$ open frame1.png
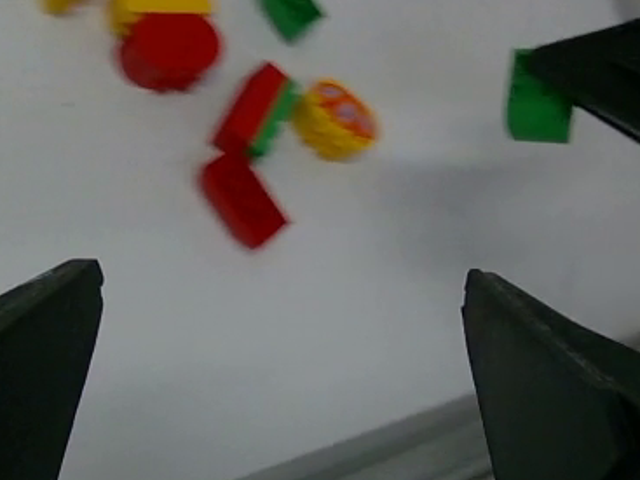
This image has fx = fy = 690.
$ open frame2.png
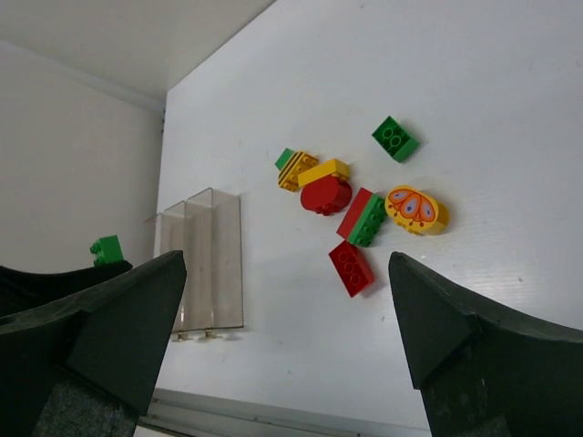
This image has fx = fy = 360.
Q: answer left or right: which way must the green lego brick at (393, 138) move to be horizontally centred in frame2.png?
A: Left.
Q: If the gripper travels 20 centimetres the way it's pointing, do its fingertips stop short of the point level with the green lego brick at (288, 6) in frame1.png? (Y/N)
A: Y.
